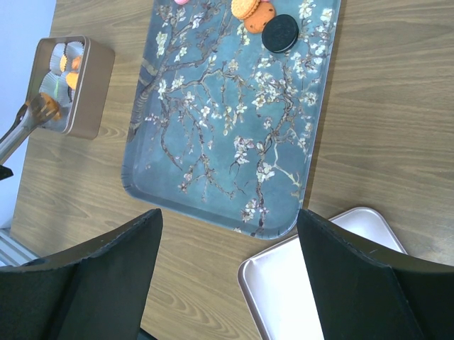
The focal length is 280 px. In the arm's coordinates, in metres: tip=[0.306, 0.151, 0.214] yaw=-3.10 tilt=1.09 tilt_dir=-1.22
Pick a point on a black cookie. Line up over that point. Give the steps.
Black cookie: pixel (279, 33)
Going straight down, the gripper lands at: (316, 203)
Error right in the picture ≈ -0.033 m
Error up in the picture ≈ 0.212 m
Picture right, in the arm's axes = (cos(yaw), sin(yaw)) = (cos(-3.10), sin(-3.10)) = (-0.999, -0.042)
Picture up, in the arm's axes = (-sin(yaw), cos(yaw)) = (0.042, -0.999)
Move = error right × picture right + error up × picture up = -0.033 × (-0.999, -0.042) + 0.212 × (0.042, -0.999) = (0.042, -0.210) m
Goal = tip + move = (0.306, 0.151) + (0.042, -0.210) = (0.348, -0.059) m
Length of the move = √(0.042² + (-0.210)²) = 0.214 m
Lined up already (within 0.02 m)? 0.214 ≥ 0.02, so no
